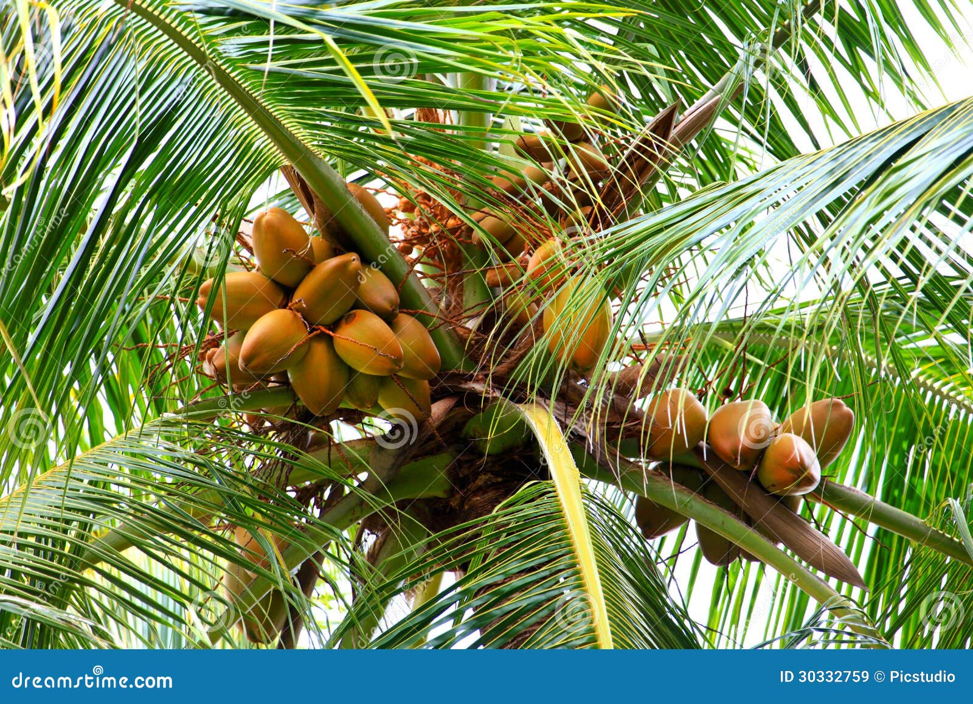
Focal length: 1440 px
How wide does the cluster of coconut at (319,325) measure?
1) 0.55 meters
2) 0.98 meters
3) 1.73 meters
4) 0.31 meters
-> 1
Range to the cluster of coconut at (319,325)?
1) 5.27 meters
2) 3.45 meters
-> 2
